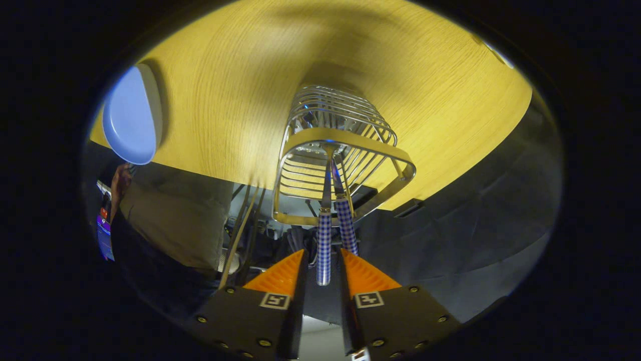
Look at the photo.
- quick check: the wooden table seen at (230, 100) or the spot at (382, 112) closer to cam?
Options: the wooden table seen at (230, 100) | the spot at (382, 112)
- the wooden table seen at (230, 100)
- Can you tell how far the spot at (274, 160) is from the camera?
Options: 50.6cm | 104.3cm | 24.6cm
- 24.6cm
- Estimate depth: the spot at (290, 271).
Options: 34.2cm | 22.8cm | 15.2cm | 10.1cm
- 10.1cm
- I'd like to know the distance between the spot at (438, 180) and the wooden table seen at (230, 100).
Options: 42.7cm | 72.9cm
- 42.7cm
